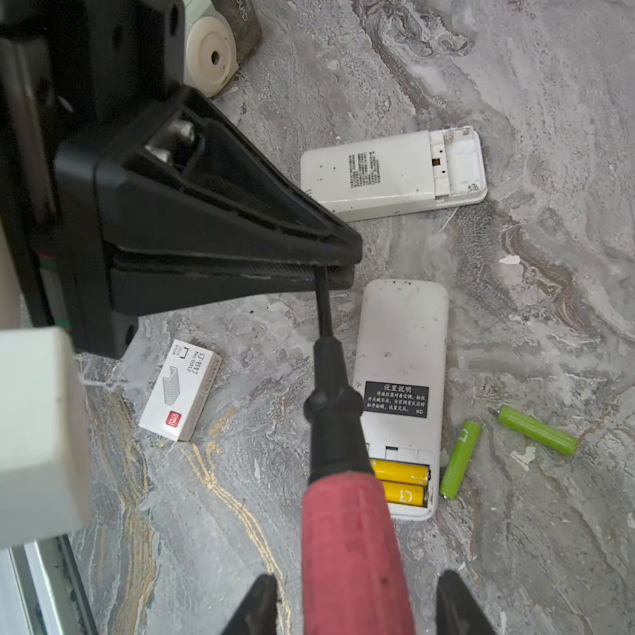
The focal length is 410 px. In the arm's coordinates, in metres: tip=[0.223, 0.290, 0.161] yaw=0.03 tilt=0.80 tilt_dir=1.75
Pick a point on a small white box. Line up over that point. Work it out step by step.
Small white box: pixel (184, 383)
Where the gripper would land: (349, 594)
Error right in the image ≈ -0.126 m
Error up in the image ≈ 0.088 m
Image right, in the arm's axes = (cos(yaw), sin(yaw)) = (cos(0.03), sin(0.03)) = (1.000, 0.030)
Image up, in the arm's axes = (-sin(yaw), cos(yaw)) = (-0.030, 1.000)
Move = error right × image right + error up × image up = -0.126 × (1.000, 0.030) + 0.088 × (-0.030, 1.000) = (-0.129, 0.084) m
New position = tip + move = (0.223, 0.290) + (-0.129, 0.084) = (0.094, 0.374) m
Distance to move = √((-0.129)² + 0.084²) = 0.154 m
Lined up already (within 0.02 m)? 0.154 ≥ 0.02, so no
